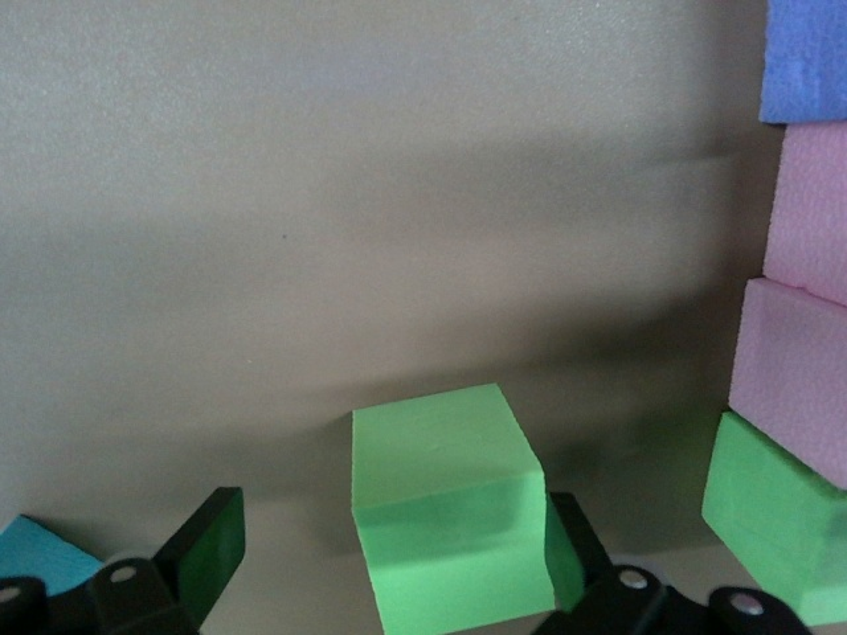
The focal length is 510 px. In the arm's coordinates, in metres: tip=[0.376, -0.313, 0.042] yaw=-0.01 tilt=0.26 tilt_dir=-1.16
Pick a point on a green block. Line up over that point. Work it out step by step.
Green block: at (447, 476)
Where the gripper would land: (395, 517)
Gap right in the image ≈ 0.017 m
Gap up in the image ≈ 0.016 m
Image right, in the arm's axes = (cos(yaw), sin(yaw)) = (cos(-0.01), sin(-0.01)) = (1.000, -0.010)
Image up, in the arm's axes = (-sin(yaw), cos(yaw)) = (0.010, 1.000)
Move = gap right × image right + gap up × image up = 0.017 × (1.000, -0.010) + 0.016 × (0.010, 1.000) = (0.017, 0.016) m
New position = tip + move = (0.376, -0.313) + (0.017, 0.016) = (0.393, -0.297) m
Length of the move = √(0.017² + 0.016²) = 0.023 m
Lined up to begin with (within 0.02 m)? 0.023 ≥ 0.02, so no
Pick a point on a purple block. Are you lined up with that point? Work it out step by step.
Purple block: at (789, 373)
Where the gripper would land: (395, 517)
Gap right in the image ≈ 0.147 m
Gap up in the image ≈ 0.031 m
Image right, in the arm's axes = (cos(yaw), sin(yaw)) = (cos(-0.01), sin(-0.01)) = (1.000, -0.010)
Image up, in the arm's axes = (-sin(yaw), cos(yaw)) = (0.010, 1.000)
Move = gap right × image right + gap up × image up = 0.147 × (1.000, -0.010) + 0.031 × (0.010, 1.000) = (0.147, 0.030) m
New position = tip + move = (0.376, -0.313) + (0.147, 0.030) = (0.523, -0.283) m
Length of the move = √(0.147² + 0.030²) = 0.150 m
Lined up (within 0.02 m)? 0.150 ≥ 0.02, so no
